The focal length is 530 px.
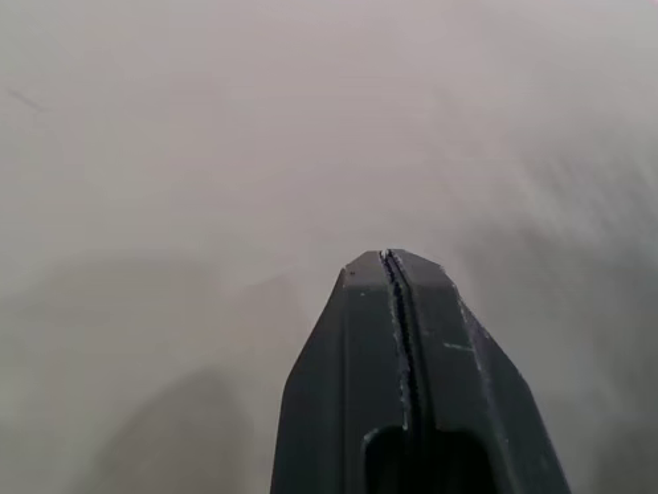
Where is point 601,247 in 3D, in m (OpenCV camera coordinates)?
(0.103, 0.000, 0.194)

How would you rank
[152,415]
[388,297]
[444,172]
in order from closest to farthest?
1. [388,297]
2. [152,415]
3. [444,172]

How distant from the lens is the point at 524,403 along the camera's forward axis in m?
0.064

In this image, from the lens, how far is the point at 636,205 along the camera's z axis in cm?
21.5

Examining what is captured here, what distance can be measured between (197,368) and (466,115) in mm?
183

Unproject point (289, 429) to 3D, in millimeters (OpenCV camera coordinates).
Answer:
(-5, 22, 63)

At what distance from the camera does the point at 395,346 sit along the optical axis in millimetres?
67

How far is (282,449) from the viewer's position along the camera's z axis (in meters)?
0.062

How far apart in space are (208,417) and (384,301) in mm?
75

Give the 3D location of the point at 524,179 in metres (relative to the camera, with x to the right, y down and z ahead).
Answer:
(0.084, -0.029, 0.221)

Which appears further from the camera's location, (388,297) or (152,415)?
(152,415)

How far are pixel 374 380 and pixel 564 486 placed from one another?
2.3cm

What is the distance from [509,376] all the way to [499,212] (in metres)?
0.147

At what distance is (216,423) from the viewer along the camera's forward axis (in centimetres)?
12.9

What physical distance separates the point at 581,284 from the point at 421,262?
0.119 m

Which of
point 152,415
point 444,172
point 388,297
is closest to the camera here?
point 388,297

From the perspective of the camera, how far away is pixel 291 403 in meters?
0.066

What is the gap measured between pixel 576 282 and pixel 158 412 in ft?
0.458

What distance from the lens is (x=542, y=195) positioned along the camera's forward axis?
21.4 centimetres

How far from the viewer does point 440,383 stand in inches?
2.44

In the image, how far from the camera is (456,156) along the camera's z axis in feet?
0.748
